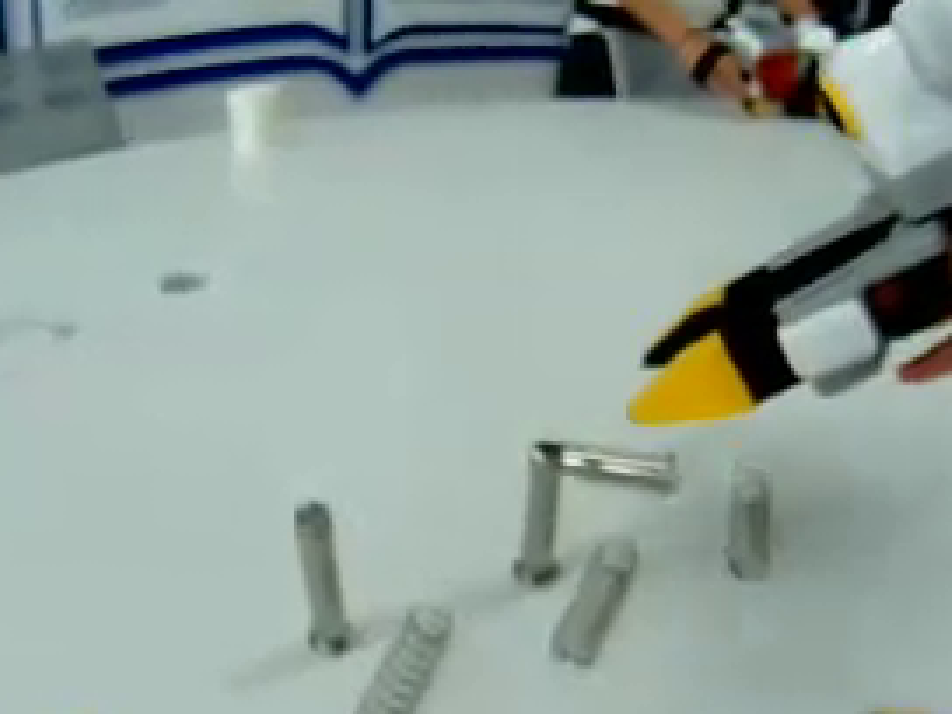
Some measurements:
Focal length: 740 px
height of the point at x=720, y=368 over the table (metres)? 0.079 meters.
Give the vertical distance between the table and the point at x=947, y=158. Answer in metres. 0.170 meters.
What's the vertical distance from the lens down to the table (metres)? 0.203 meters.
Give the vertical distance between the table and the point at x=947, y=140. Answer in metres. 0.176 meters.
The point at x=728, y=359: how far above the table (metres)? 0.083 meters.
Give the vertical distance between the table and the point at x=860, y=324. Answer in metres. 0.111 meters.
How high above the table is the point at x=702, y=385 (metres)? 0.072 meters.
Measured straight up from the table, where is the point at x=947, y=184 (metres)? 0.161 meters.
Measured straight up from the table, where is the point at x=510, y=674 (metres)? 0.000 meters.
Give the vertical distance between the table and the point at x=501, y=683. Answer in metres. 0.000 meters.
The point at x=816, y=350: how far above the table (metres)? 0.098 meters.
